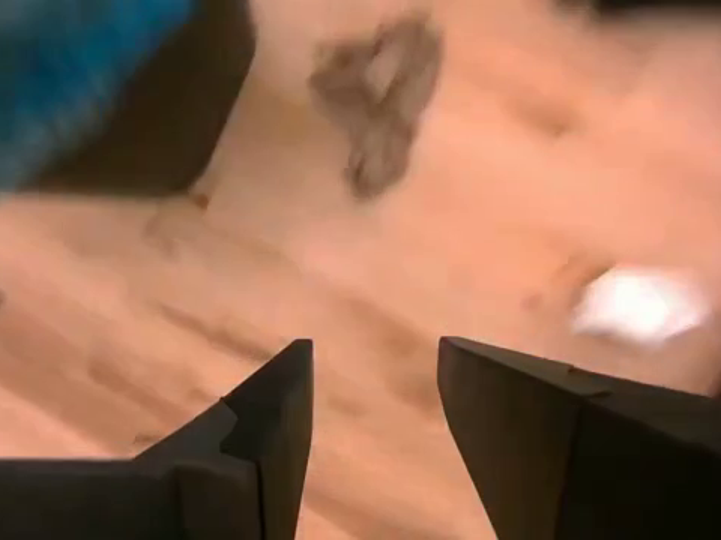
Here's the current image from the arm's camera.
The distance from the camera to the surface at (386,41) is 29 cm.
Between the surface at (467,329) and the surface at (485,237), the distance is 6 cm.
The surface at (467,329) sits 30 cm from the camera.
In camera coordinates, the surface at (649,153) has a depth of 29 cm.
